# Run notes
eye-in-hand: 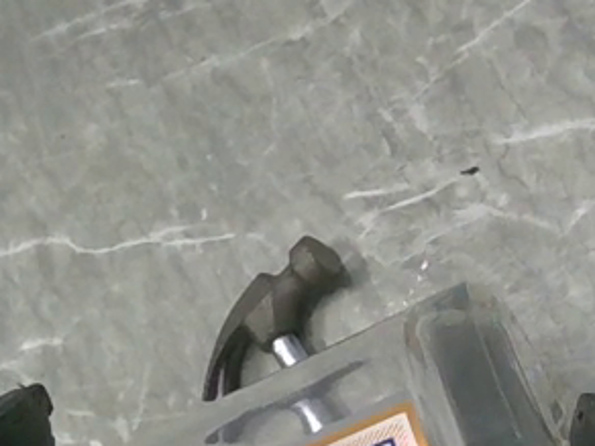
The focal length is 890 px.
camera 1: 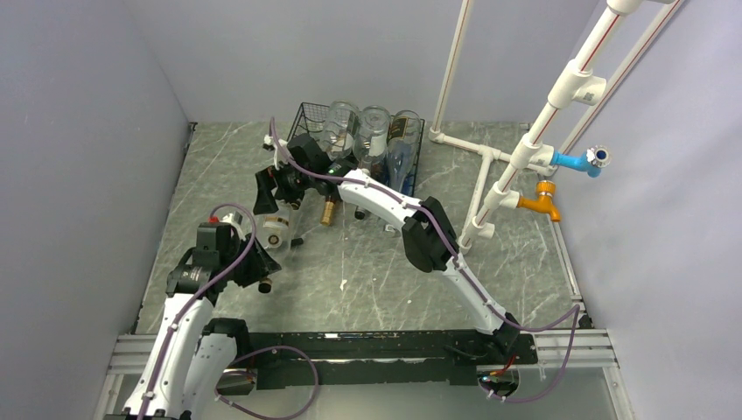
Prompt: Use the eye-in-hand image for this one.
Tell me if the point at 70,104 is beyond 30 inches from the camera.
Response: No

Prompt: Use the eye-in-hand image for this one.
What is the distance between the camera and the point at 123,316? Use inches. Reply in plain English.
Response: The point at 123,316 has a depth from the camera of 14.0 inches.

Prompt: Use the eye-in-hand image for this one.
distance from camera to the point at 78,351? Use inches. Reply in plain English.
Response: From the lens, the point at 78,351 is about 14.4 inches away.

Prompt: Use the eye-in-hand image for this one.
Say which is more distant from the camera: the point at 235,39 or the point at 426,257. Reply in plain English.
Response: Of the pair the point at 235,39 and the point at 426,257, the one farther out is the point at 235,39.

